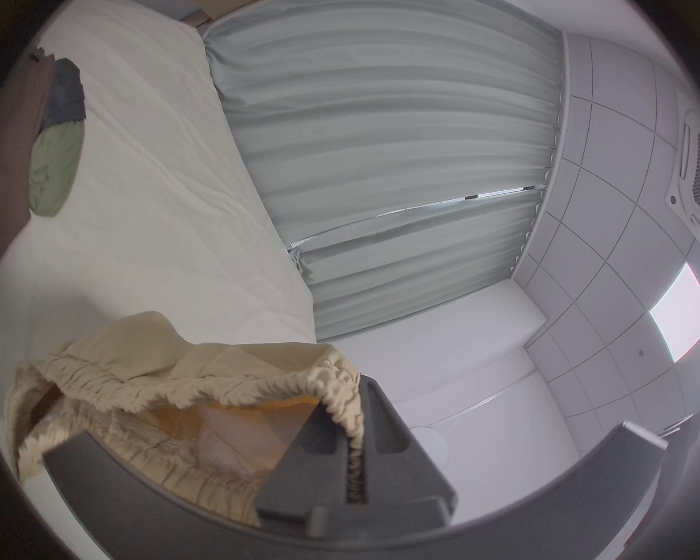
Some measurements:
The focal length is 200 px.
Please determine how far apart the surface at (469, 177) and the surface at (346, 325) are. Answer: 1774 millimetres
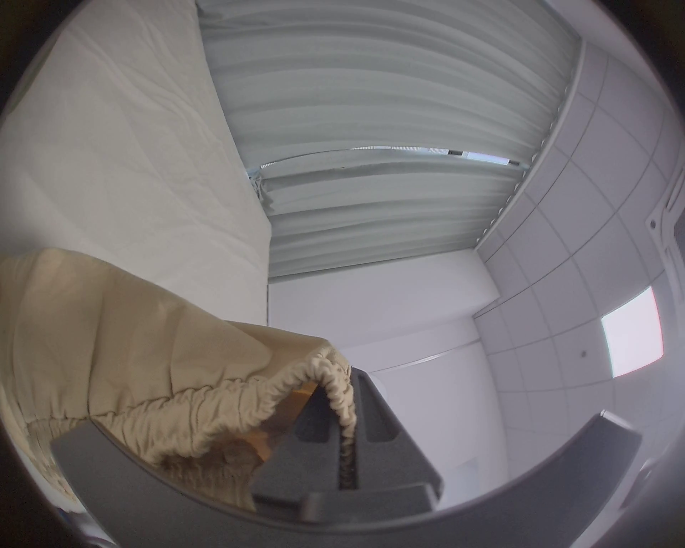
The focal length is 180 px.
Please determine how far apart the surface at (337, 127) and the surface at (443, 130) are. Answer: 726 millimetres
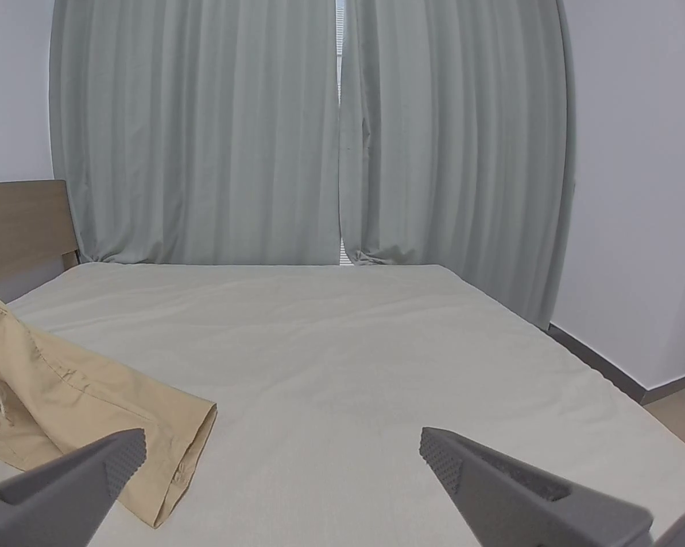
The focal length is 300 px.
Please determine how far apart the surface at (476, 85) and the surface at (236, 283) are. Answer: 1491 millimetres
